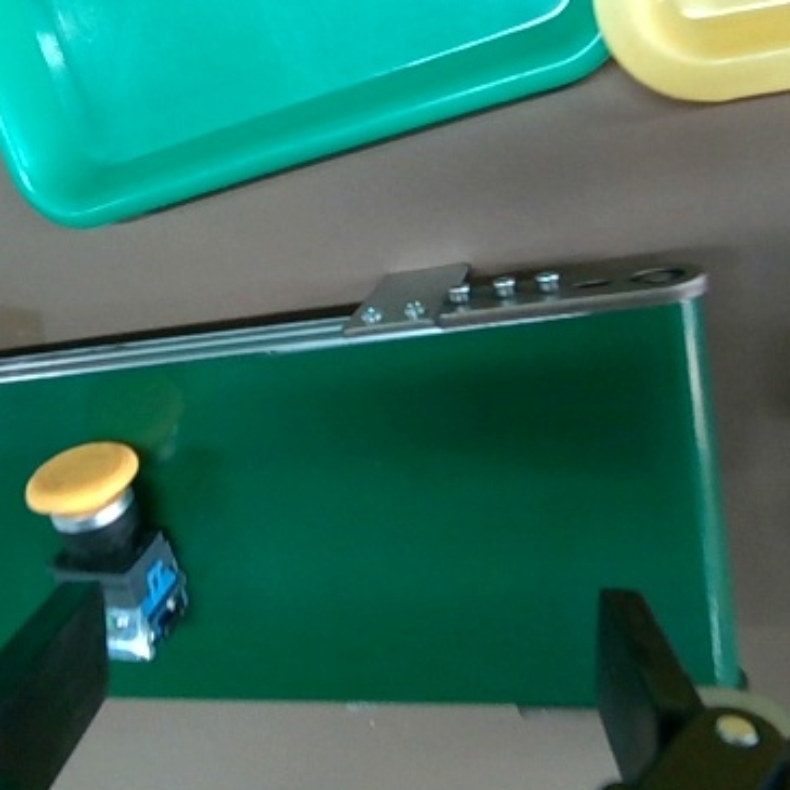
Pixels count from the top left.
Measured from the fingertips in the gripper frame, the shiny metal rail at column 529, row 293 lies 1.9 in right, 2.0 in up and 4.3 in forward.
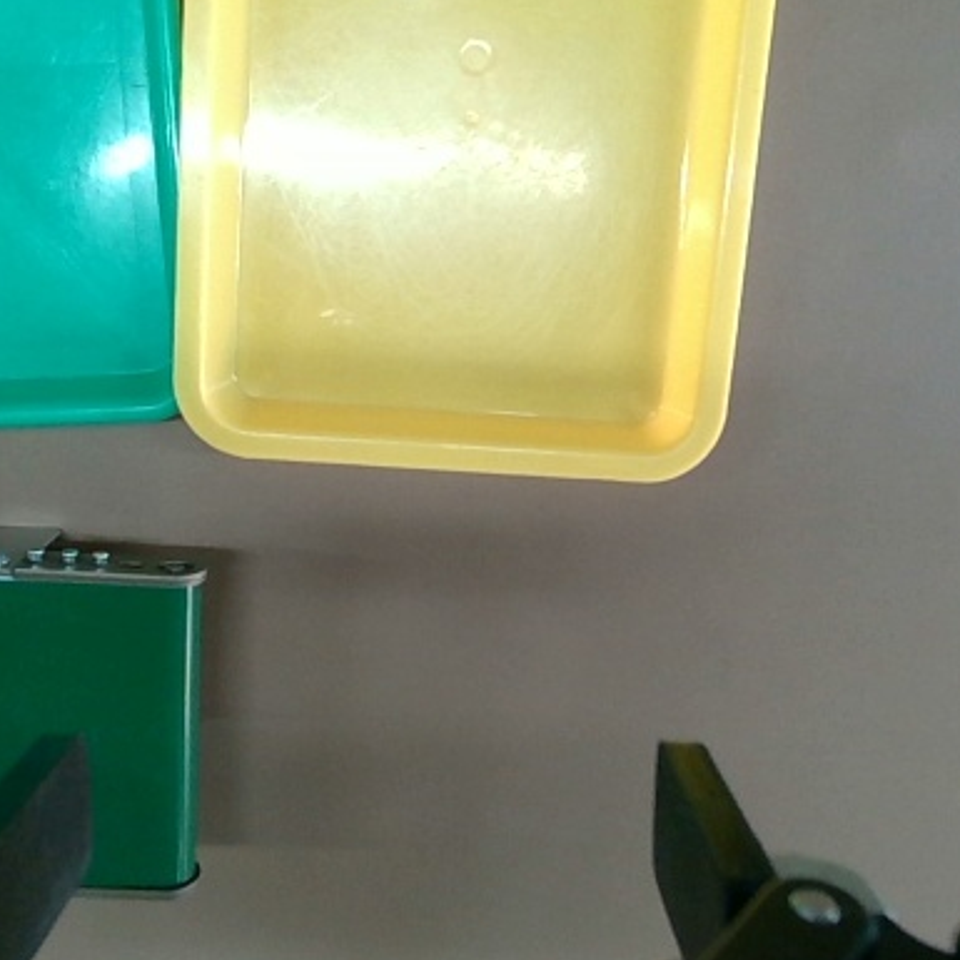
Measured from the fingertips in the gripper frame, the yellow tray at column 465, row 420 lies 0.9 in right, 0.7 in up and 12.8 in forward.
